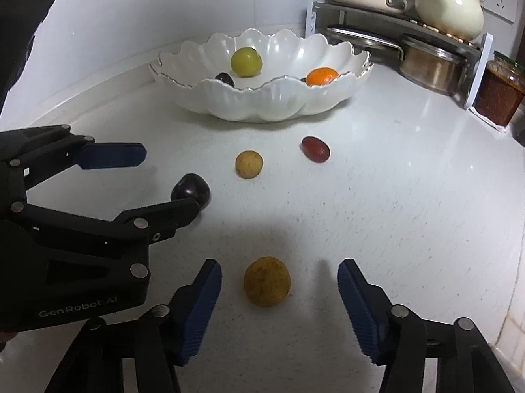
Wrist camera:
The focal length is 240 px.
Which lies at a shorter distance from the camera: the brown-yellow round fruit at pixel x=266, y=281 or the orange at pixel x=323, y=75?
(a) the brown-yellow round fruit
(b) the orange
(a)
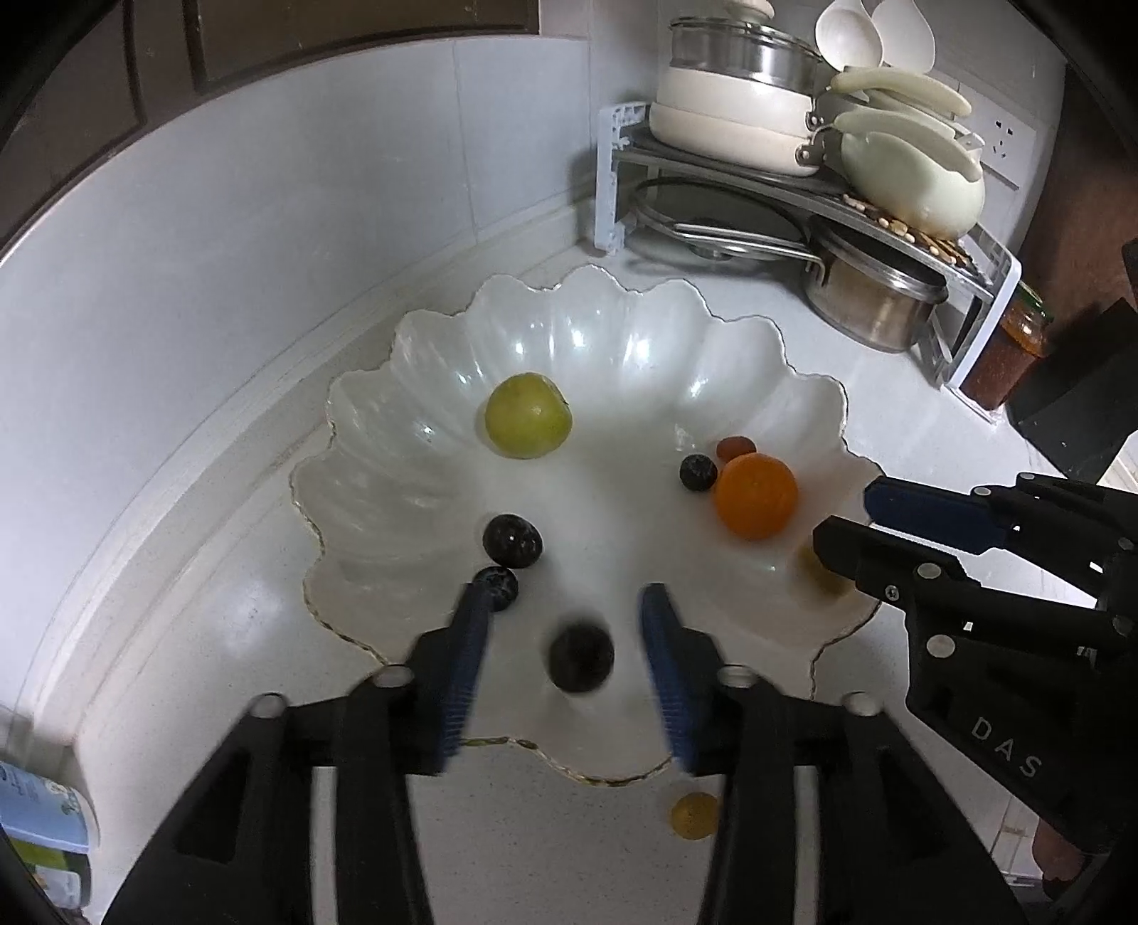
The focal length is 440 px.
Which lies at a shorter distance from the camera: the green fruit at pixel x=527, y=413 or the metal rack at pixel x=626, y=139?
(a) the green fruit
(b) the metal rack
(a)
